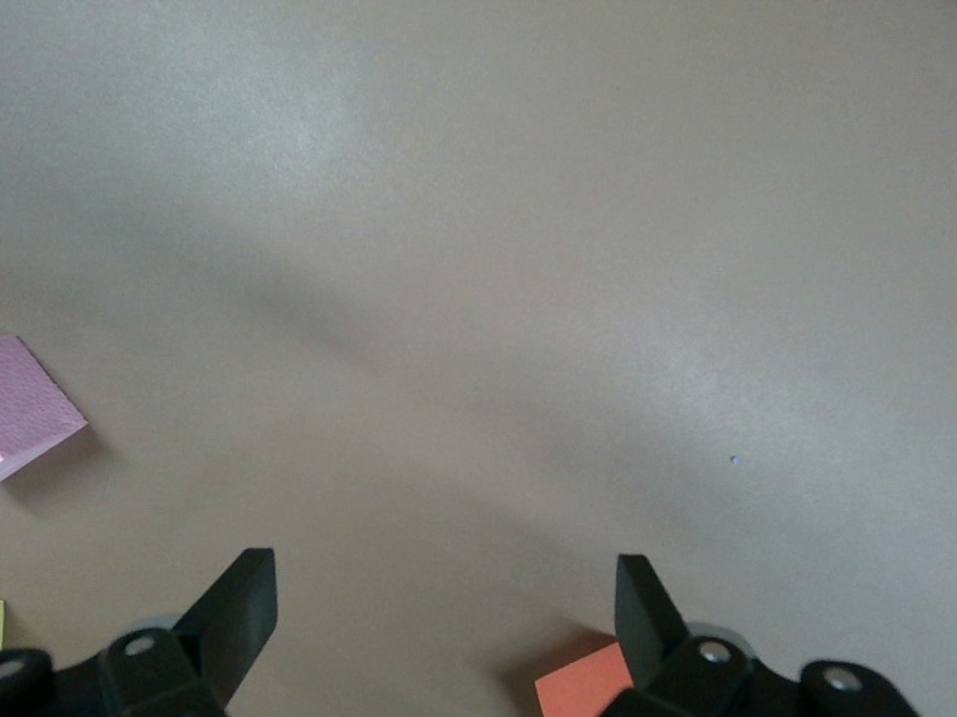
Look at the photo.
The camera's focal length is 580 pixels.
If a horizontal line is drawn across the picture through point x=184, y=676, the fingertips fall above it.
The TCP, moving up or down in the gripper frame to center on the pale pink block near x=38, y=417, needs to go 2.5 cm up.
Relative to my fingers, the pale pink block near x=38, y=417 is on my left.
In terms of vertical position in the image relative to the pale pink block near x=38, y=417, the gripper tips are further down.
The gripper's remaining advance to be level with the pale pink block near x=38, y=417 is 12.5 cm.
